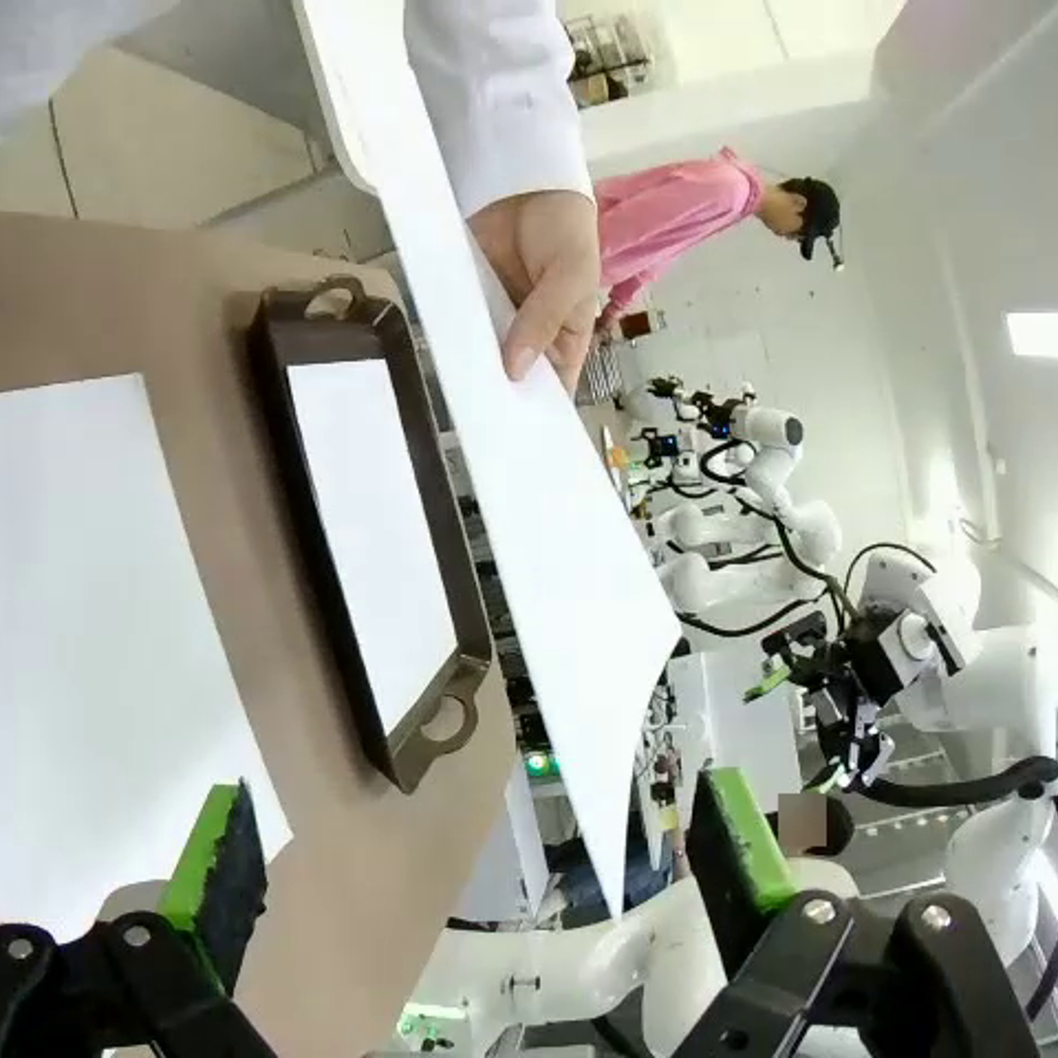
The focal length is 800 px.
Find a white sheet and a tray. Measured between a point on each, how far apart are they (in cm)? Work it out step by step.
White sheet: at (67, 699), depth ≈ 33.0 cm
Tray: at (307, 329), depth ≈ 61.9 cm
Difference in the image plane ≈ 24.9 cm
Depth difference = 61.9 − 33.0 = 28.9 cm
Straight-line distance = √(difference in the image plane² + depth difference²) = √(24.9² + 28.9²) = 38.1 cm
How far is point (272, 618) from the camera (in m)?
0.51
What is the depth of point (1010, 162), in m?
1.99
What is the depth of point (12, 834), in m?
0.28
